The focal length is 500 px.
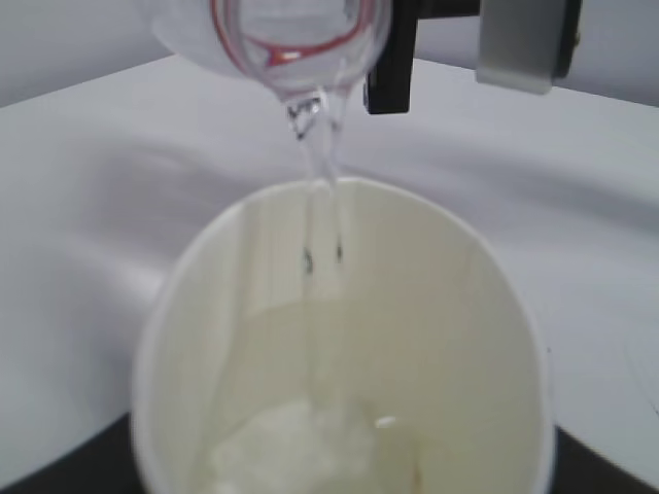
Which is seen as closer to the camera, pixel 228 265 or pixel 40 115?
pixel 228 265

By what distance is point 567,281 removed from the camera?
26.1 centimetres

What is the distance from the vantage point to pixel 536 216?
317 mm

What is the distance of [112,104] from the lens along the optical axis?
1.394ft

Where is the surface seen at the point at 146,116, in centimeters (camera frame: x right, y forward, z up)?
(-14.6, 40.7, 9.1)

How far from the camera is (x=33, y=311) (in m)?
0.215

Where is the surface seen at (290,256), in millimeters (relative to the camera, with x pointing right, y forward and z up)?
(-9, 122, -6)

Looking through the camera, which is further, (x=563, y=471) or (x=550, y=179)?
(x=550, y=179)

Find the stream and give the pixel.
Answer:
[320,165]

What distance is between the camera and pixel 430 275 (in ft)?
0.379

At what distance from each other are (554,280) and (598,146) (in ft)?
0.728

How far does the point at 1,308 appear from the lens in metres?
0.215

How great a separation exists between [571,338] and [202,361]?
0.601 ft

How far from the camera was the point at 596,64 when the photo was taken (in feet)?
1.869

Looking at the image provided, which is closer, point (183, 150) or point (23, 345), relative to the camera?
point (23, 345)

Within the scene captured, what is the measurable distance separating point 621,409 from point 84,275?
23.3cm

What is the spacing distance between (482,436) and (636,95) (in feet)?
1.962

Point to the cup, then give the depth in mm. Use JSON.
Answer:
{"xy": [431, 309], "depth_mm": 117}

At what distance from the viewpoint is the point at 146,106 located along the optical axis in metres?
0.426
